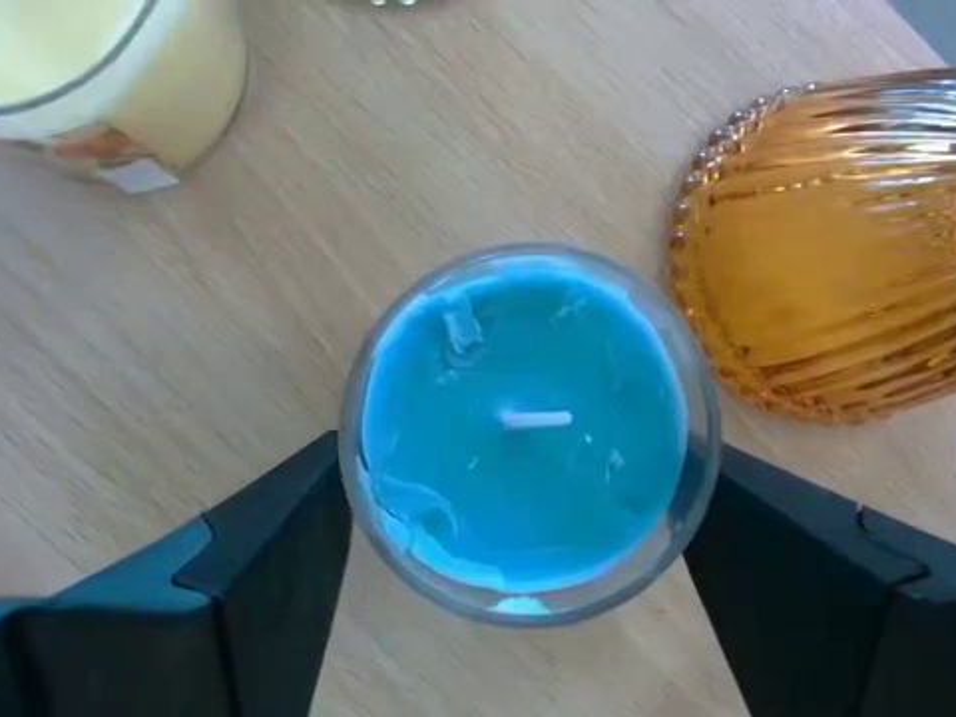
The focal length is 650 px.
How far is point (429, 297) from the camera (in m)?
0.08
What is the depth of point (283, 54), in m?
0.12
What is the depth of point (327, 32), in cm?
12.2
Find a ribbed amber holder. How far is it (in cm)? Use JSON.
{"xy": [889, 245], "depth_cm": 9.1}
